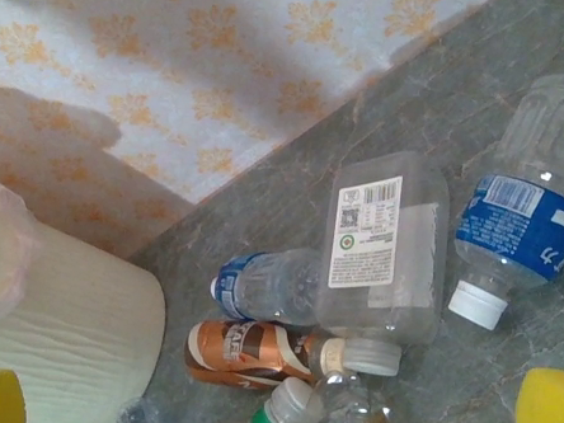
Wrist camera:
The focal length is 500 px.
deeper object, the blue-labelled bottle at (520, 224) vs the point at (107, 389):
The point at (107, 389).
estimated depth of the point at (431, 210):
36.6 centimetres.
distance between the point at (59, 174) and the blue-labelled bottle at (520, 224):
54.8 centimetres.
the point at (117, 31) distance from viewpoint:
46.5 centimetres.
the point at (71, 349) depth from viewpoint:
51.9 centimetres.
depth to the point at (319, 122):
56.0 centimetres.
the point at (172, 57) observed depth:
49.4 centimetres.
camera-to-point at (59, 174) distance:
63.1 centimetres.
